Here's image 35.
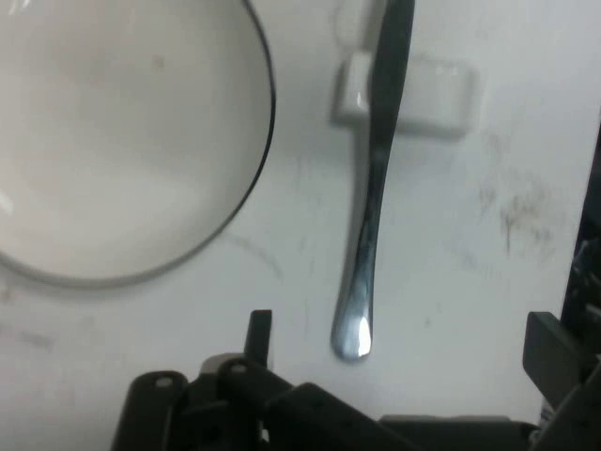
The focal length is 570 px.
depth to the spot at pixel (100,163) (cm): 30
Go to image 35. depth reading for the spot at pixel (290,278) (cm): 31
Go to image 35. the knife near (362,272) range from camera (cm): 31
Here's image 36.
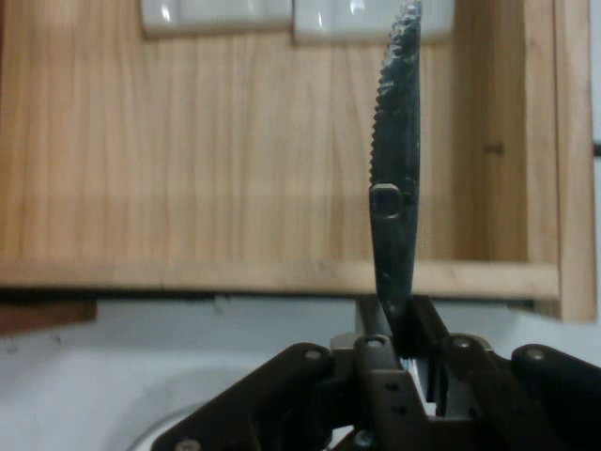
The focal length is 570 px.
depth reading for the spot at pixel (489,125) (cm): 36
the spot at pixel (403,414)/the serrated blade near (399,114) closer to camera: spot at pixel (403,414)
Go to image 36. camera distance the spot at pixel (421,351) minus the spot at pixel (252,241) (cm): -24
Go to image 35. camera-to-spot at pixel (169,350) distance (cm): 31
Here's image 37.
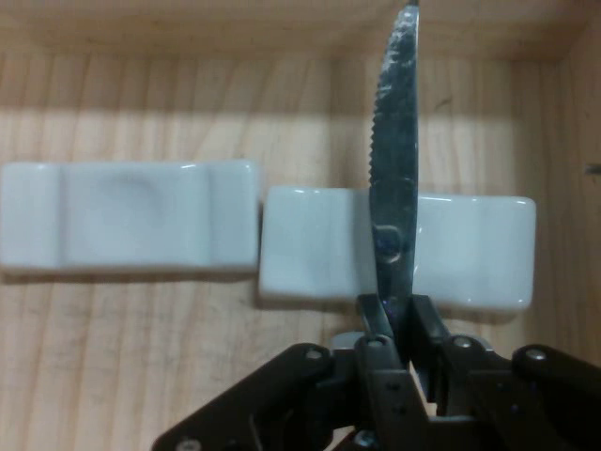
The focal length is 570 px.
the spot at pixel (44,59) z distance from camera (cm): 27
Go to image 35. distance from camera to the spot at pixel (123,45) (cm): 30
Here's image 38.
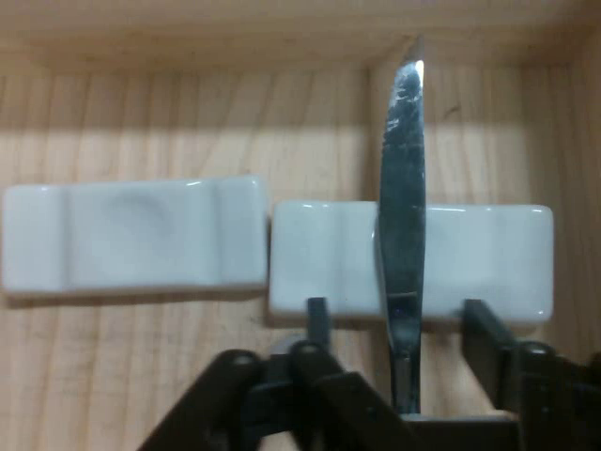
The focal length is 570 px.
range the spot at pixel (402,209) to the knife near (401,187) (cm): 1
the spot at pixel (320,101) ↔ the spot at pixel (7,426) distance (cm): 19
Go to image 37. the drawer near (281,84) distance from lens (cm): 27
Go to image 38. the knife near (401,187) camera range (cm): 22
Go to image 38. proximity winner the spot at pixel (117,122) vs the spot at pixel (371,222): spot at pixel (371,222)
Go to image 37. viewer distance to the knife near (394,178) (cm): 18
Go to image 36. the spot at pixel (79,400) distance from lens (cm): 40
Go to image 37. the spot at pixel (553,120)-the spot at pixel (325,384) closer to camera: spot at pixel (325,384)
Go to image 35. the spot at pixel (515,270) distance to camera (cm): 31
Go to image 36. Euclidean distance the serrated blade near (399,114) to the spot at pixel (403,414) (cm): 10
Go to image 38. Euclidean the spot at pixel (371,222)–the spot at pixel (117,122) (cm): 13
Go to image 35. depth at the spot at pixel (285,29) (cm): 31
